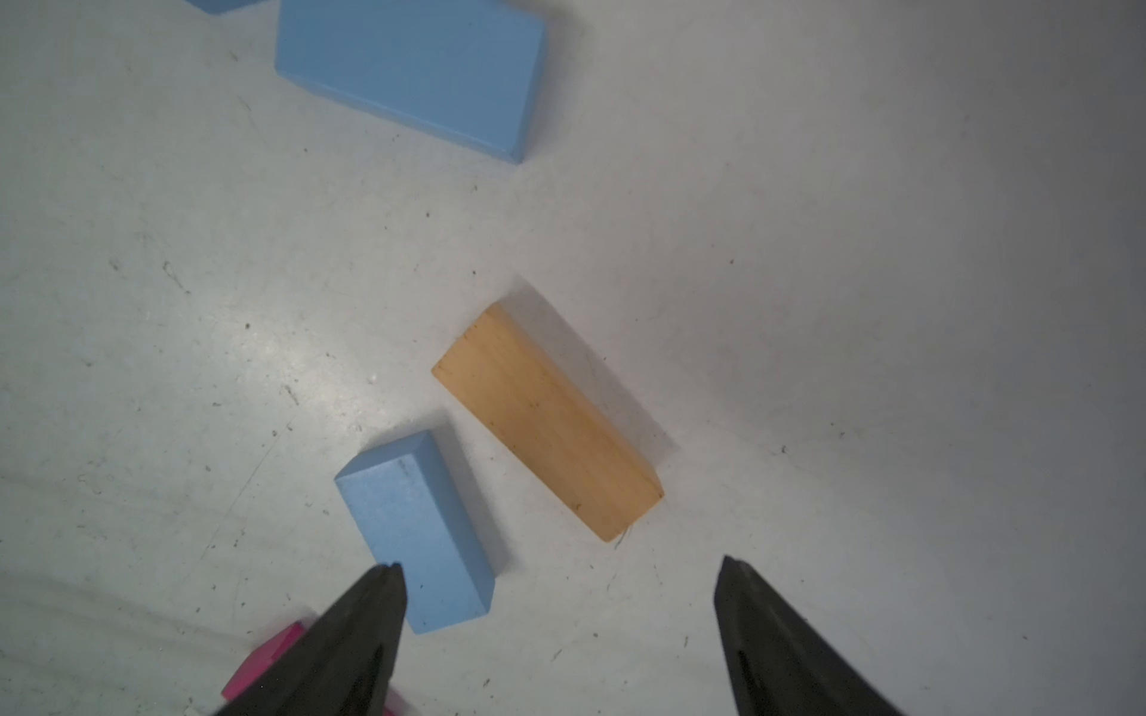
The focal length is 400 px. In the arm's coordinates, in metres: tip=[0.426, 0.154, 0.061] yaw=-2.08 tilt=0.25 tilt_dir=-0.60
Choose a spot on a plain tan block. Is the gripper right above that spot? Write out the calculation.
Plain tan block: at (545, 420)
Where the gripper would land: (563, 512)
Offset right in the image ≈ -0.005 m
Offset up in the image ≈ 0.028 m
Image right, in the arm's axes = (cos(yaw), sin(yaw)) = (cos(-2.08), sin(-2.08)) = (-0.487, -0.873)
Image up, in the arm's axes = (-sin(yaw), cos(yaw)) = (0.873, -0.487)
Move = offset right × image right + offset up × image up = -0.005 × (-0.487, -0.873) + 0.028 × (0.873, -0.487) = (0.027, -0.009) m
New position = tip + move = (0.426, 0.154) + (0.027, -0.009) = (0.453, 0.145) m
Length of the move = √(0.027² + (-0.009)²) = 0.028 m
Lined up (within 0.02 m)? 0.028 ≥ 0.02, so no
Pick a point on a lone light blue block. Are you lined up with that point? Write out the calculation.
Lone light blue block: at (421, 533)
Where the gripper would land: (563, 512)
Offset right in the image ≈ -0.044 m
Offset up in the image ≈ -0.009 m
Image right, in the arm's axes = (cos(yaw), sin(yaw)) = (cos(-2.08), sin(-2.08)) = (-0.487, -0.873)
Image up, in the arm's axes = (-sin(yaw), cos(yaw)) = (0.873, -0.487)
Move = offset right × image right + offset up × image up = -0.044 × (-0.487, -0.873) + (-0.009) × (0.873, -0.487) = (0.014, 0.043) m
New position = tip + move = (0.426, 0.154) + (0.014, 0.043) = (0.440, 0.197) m
Length of the move = √(0.014² + 0.043²) = 0.045 m
Lined up (within 0.02 m)? 0.045 ≥ 0.02, so no
